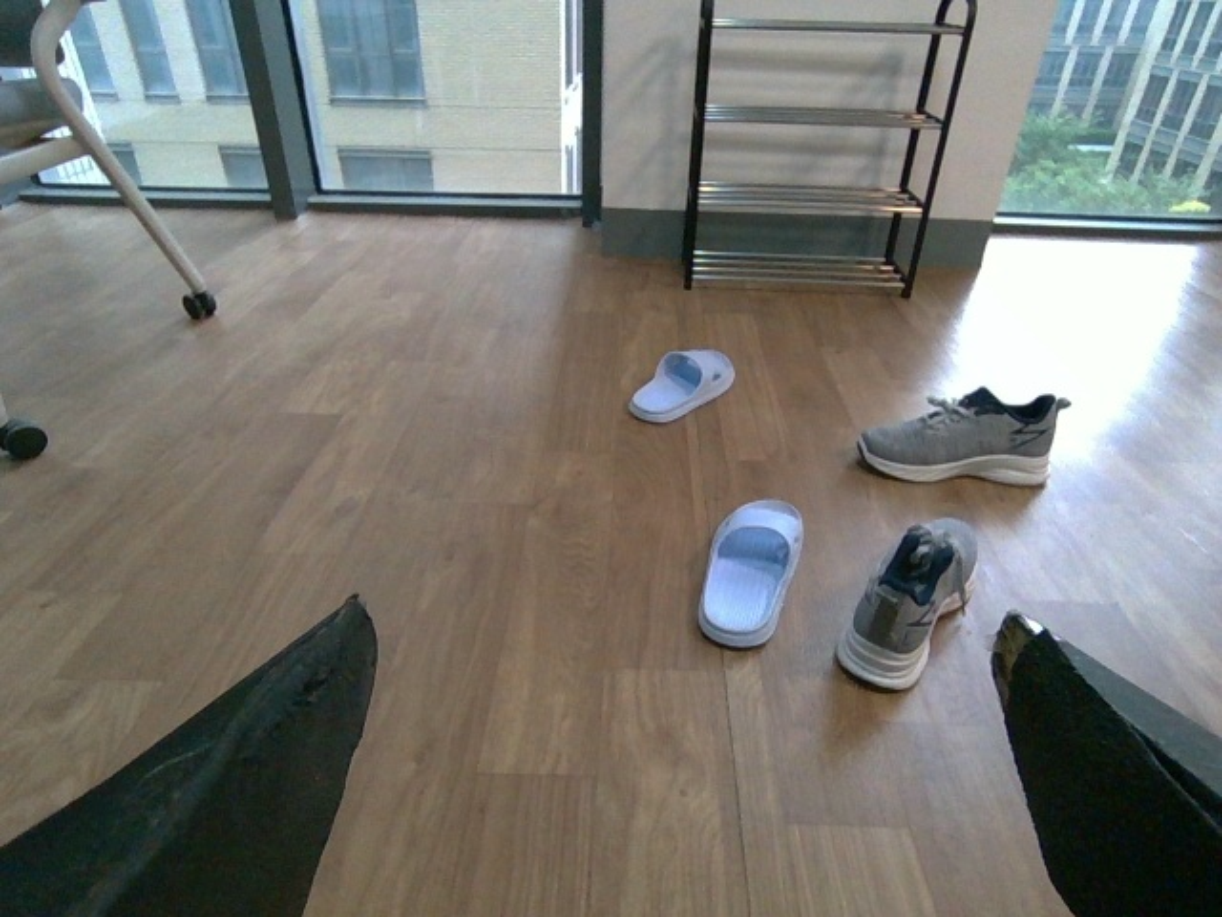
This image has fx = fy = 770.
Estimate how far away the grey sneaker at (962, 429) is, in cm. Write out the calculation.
Physical span ≈ 10.7 cm
Edge pixels: (961, 474), (964, 396)
Apparent span = √((964 - 961)² + (474 - 396)²) = 78 px
Distance = focal length · physical span / apparent span = 770 · 10.7 / 78 = 105.6 cm
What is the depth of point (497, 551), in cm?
90.8
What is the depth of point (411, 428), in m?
1.150
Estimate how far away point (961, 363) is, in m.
1.369
